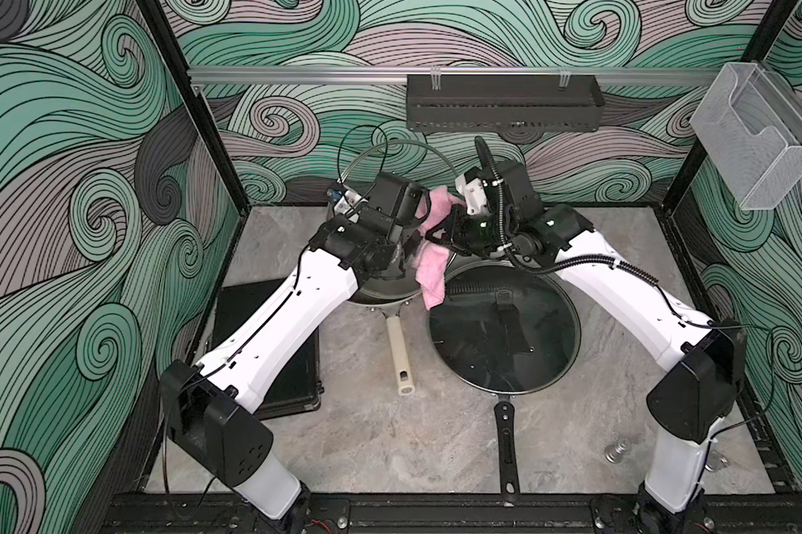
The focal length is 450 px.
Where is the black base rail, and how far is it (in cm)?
(701, 518), 74.9 cm
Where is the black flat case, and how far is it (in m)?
(296, 378), 0.494 m
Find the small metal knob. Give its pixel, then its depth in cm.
(613, 453), 80.4 cm
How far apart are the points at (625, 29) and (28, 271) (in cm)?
110.3
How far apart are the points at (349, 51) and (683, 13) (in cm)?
67.8
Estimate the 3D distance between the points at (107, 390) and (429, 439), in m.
0.570
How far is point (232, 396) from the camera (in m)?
0.422
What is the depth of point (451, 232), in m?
0.685
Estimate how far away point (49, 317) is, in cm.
65.8
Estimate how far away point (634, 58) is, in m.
0.961
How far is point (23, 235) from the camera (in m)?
0.616
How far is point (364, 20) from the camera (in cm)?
90.2
